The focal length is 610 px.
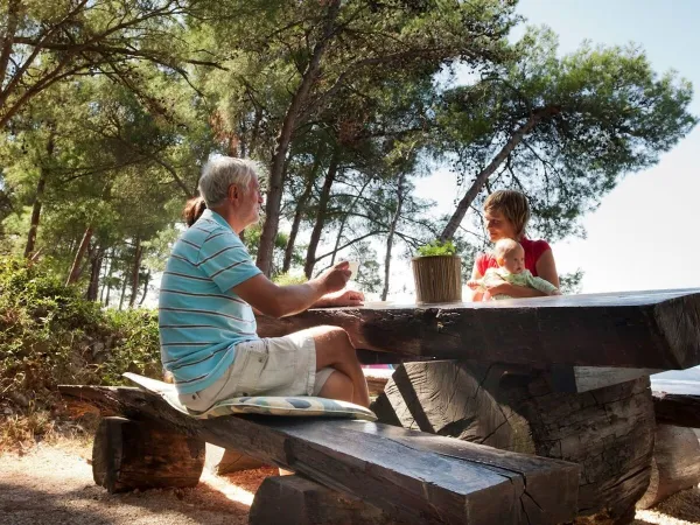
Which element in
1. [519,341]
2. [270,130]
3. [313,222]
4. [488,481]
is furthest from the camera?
[313,222]

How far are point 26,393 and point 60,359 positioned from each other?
36 cm

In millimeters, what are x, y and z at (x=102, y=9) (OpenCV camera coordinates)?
(-2971, -3027, 7352)

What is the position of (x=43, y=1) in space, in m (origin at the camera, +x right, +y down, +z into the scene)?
(-3.27, -2.78, 6.55)

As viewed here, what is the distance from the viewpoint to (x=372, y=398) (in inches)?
196

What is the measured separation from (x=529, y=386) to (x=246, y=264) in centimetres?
107

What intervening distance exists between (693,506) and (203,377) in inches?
108

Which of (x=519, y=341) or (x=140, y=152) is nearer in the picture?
(x=519, y=341)

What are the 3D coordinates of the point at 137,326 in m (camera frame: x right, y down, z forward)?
(-1.97, 0.59, 5.67)

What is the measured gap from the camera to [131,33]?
8.16 m

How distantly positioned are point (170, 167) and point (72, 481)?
27.3ft

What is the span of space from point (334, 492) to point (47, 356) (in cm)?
388

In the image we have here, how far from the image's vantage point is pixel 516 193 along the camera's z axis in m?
3.07

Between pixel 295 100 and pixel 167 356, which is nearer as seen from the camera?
pixel 167 356

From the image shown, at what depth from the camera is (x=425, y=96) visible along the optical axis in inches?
472

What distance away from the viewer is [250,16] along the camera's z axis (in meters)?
7.48

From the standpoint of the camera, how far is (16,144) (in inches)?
451

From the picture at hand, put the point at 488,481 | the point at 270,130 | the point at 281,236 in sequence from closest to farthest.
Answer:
the point at 488,481 < the point at 270,130 < the point at 281,236

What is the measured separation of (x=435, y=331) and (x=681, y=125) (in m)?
10.5

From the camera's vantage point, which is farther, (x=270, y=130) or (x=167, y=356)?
(x=270, y=130)

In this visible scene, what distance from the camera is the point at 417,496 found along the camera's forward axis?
4.19ft

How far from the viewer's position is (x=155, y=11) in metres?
7.38

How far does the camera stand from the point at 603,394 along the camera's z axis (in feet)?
8.11
